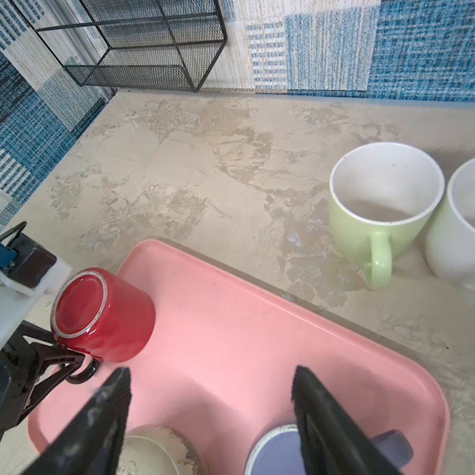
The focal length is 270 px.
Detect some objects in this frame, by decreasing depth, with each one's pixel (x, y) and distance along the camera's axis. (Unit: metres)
- pink tray: [218, 363]; 0.294 m
- light green mug: [383, 194]; 0.280 m

